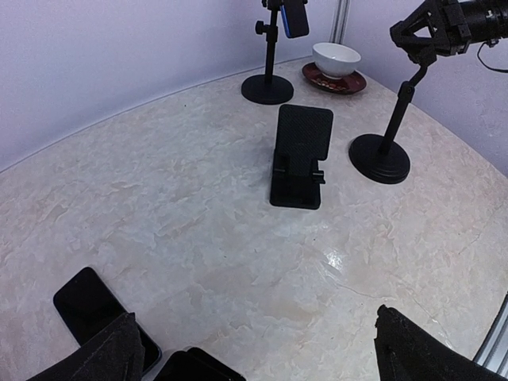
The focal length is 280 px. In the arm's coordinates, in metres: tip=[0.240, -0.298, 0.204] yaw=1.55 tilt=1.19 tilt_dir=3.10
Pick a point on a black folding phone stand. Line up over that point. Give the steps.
Black folding phone stand: at (304, 128)
Going straight down, the gripper lands at: (248, 372)
Gap right in the picture ≈ 0.068 m
Gap up in the picture ≈ 0.258 m
Picture right, in the arm's axes = (cos(yaw), sin(yaw)) = (cos(1.55), sin(1.55)) = (0.021, 1.000)
Picture up, in the arm's axes = (-sin(yaw), cos(yaw)) = (-1.000, 0.021)
Move = gap right · picture right + gap up · picture up = 0.068 · (0.021, 1.000) + 0.258 · (-1.000, 0.021) = (-0.257, 0.073) m
Target = tip + move = (0.240, -0.298) + (-0.257, 0.073) = (-0.017, -0.225) m
Distance to move = √((-0.257)² + 0.073²) = 0.267 m
Lined up before moving (within 0.02 m)? 0.267 ≥ 0.02, so no
